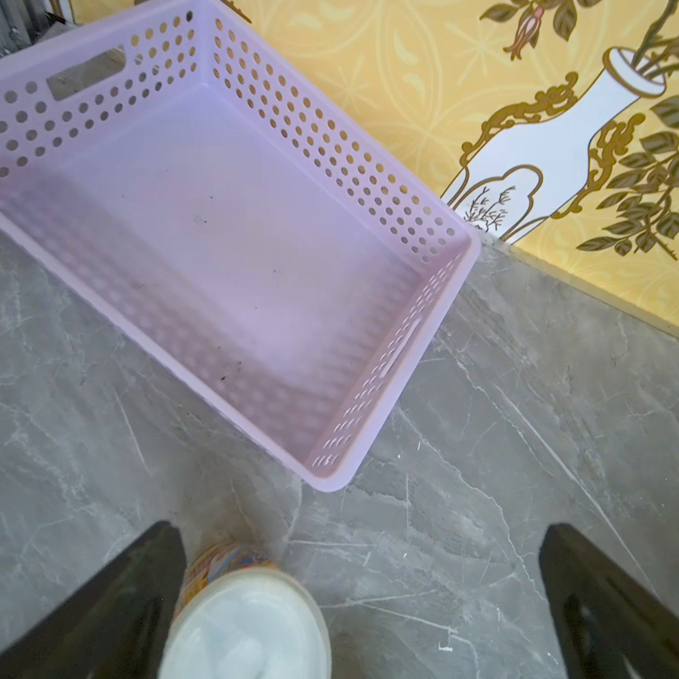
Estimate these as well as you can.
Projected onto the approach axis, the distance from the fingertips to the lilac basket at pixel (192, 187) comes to 12.5 in.
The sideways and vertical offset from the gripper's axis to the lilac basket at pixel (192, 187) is 6.1 in to the left and 1.5 in up.
